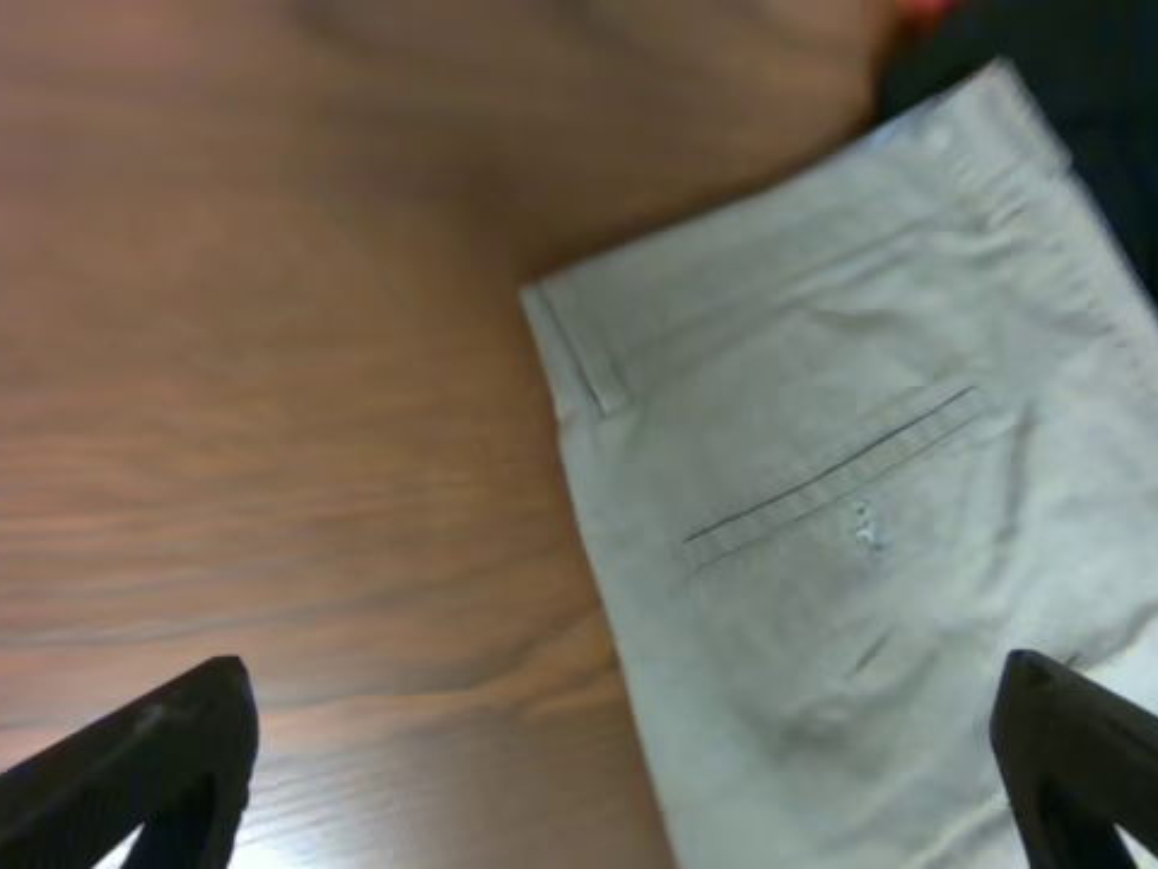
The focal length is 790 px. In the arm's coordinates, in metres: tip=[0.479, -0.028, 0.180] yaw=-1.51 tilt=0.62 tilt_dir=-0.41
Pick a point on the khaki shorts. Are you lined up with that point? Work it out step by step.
Khaki shorts: pixel (901, 471)
Where the gripper would land, going straight down: (455, 593)
Error right in the picture ≈ 0.159 m
Error up in the picture ≈ 0.043 m
Picture right, in the arm's axes = (cos(yaw), sin(yaw)) = (cos(-1.51), sin(-1.51)) = (0.061, -0.998)
Picture up, in the arm's axes = (-sin(yaw), cos(yaw)) = (0.998, 0.061)
Move = error right · picture right + error up · picture up = 0.159 · (0.061, -0.998) + 0.043 · (0.998, 0.061) = (0.053, -0.156) m
New position = tip + move = (0.479, -0.028) + (0.053, -0.156) = (0.532, -0.184) m
Distance to move = √(0.053² + (-0.156)²) = 0.165 m
Lined up (within 0.02 m)? 0.165 ≥ 0.02, so no
